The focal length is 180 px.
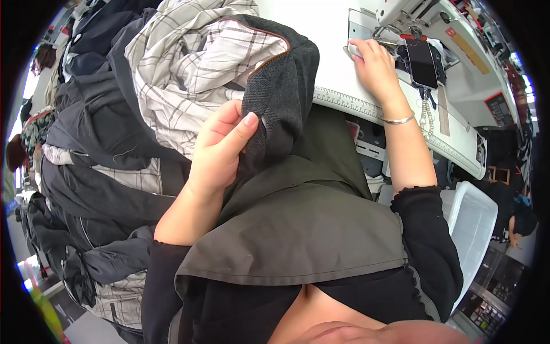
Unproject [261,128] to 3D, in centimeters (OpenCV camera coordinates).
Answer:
(-1.3, -5.0, 18.1)

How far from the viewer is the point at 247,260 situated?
171 mm

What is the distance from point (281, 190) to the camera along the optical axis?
1.108 ft

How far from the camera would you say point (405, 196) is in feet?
0.844

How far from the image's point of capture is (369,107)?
0.963 ft

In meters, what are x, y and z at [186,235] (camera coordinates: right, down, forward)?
(-0.134, 0.089, 0.235)

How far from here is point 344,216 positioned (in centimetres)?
20.0

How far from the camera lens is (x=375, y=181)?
970 millimetres

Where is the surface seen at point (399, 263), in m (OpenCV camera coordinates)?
(0.140, 0.098, 0.143)

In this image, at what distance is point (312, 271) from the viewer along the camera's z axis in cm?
17.0

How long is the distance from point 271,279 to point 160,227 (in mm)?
220

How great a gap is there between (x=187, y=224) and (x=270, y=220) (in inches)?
4.82

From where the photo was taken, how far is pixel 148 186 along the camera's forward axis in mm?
323

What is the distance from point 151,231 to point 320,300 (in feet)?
1.067

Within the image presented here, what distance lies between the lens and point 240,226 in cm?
20.1

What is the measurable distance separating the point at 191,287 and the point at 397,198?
35.3 cm
